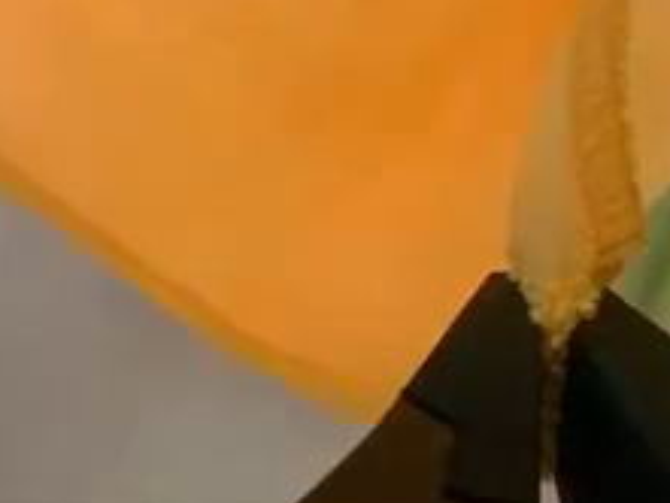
**At what distance from the camera does point (x=92, y=210) appear (millimeters)? Write numbers in words.**
Two hundred thirty millimetres.

**From where this photo was taken, how far away is point (x=623, y=380) (millimeters)? Write numbers in words.**
Seventy-six millimetres.

**Tell me if point (x=492, y=365) is nearer to the camera than 45 millimetres.**
No.

**what is distance of point (x=632, y=356) to the camera
I need it in millimeters. Write numbers in words.**
Eighty-one millimetres.

**What's the length of the vector from point (x=632, y=356) to point (x=465, y=486) (millimeters)? Write numbers in words.**
Twenty-five millimetres.

**Given point (x=465, y=486) and point (x=450, y=237), return the one closer to the camera.**
Point (x=465, y=486).

**Find the depth of point (x=174, y=140). I need it in millimeters. Write numbers in words.**
Two hundred thirty millimetres.

**How far is point (x=92, y=210) away from point (x=450, y=237) (millimeters)? Write numbers in words.**
Eighty-two millimetres.

